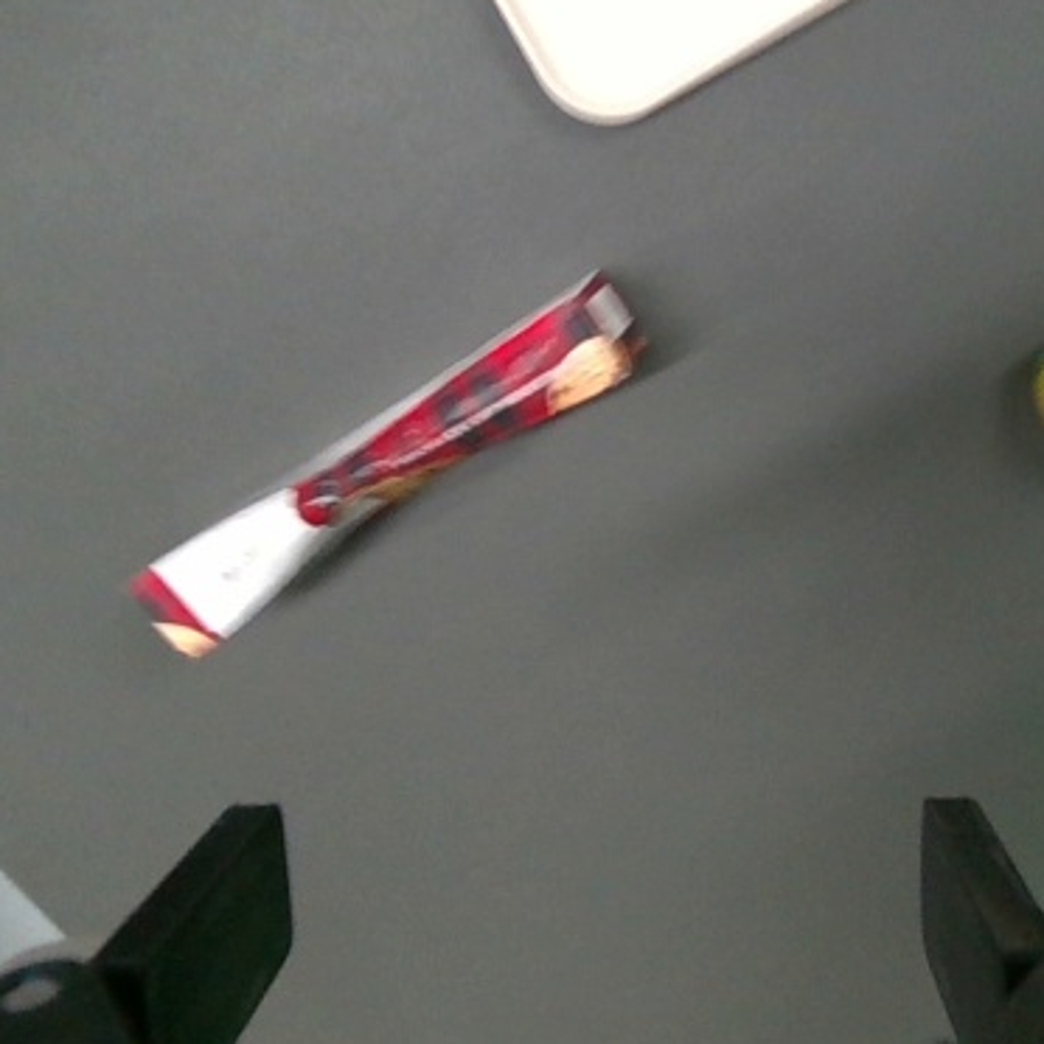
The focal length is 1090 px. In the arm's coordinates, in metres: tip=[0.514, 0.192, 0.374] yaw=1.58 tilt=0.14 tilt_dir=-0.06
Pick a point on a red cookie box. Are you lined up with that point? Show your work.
Red cookie box: at (394, 461)
Where the gripper would land: (652, 333)
Offset right in the image ≈ -0.106 m
Offset up in the image ≈ -0.038 m
Image right, in the arm's axes = (cos(yaw), sin(yaw)) = (cos(1.58), sin(1.58)) = (-0.009, 1.000)
Image up, in the arm's axes = (-sin(yaw), cos(yaw)) = (-1.000, -0.009)
Move = offset right * image right + offset up * image up = -0.106 * (-0.009, 1.000) + (-0.038) * (-1.000, -0.009) = (0.039, -0.106) m
New position = tip + move = (0.514, 0.192) + (0.039, -0.106) = (0.553, 0.086) m
Distance to move = sqrt(0.039^2 + (-0.106)^2) = 0.113 m
Lined up (within 0.02 m)? 0.113 >= 0.02, so no
